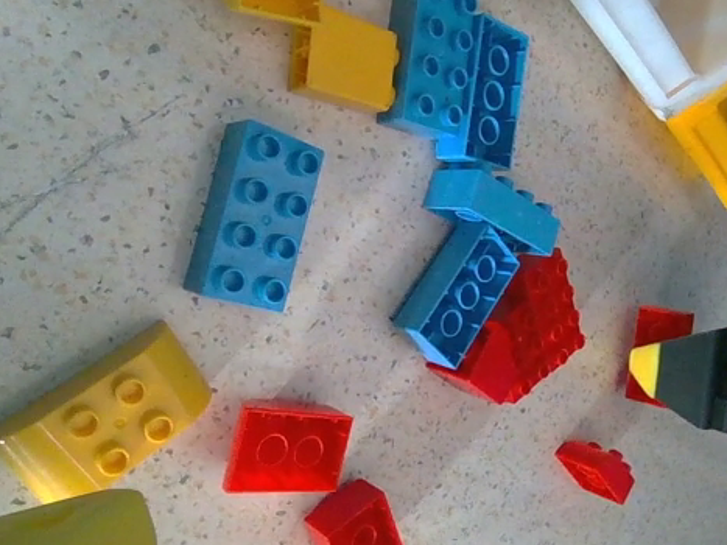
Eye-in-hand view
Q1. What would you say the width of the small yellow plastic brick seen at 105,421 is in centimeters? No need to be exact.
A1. 3

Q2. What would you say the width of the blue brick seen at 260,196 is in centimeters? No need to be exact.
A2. 4

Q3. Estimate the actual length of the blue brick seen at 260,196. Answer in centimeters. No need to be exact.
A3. 6

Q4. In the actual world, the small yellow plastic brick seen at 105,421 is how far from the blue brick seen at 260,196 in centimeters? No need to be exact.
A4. 9

